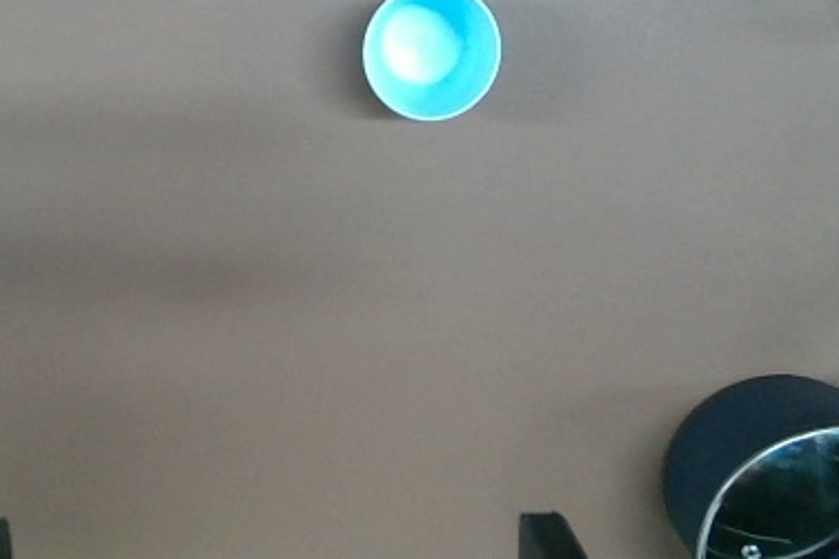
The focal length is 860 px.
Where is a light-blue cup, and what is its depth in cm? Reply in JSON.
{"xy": [432, 52], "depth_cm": 55.1}
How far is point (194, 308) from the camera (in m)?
0.613
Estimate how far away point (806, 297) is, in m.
0.591
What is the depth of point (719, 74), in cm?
55.8
